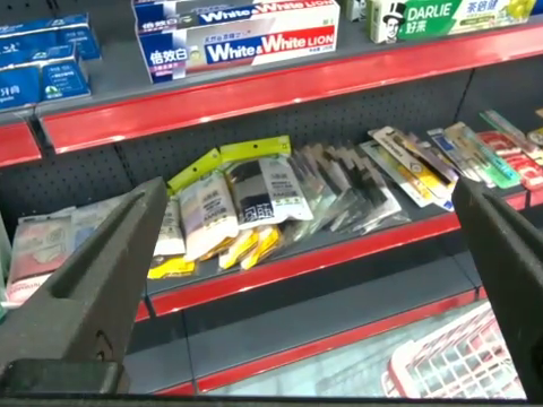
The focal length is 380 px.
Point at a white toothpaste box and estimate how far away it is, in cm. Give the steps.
Position in the image: (261, 33)
Opposite edges: (144, 53), (338, 18)
Size in the image = √((338 − 144)² + (53 − 18)²) = 197 px
Real size ≈ 22.1 cm
Distance from the camera = focal length × real size ÷ size in the image = 380 × 22.1 ÷ 197 = 42.6 cm
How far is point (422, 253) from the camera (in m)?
1.167
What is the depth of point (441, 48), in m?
0.483
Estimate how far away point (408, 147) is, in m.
0.919
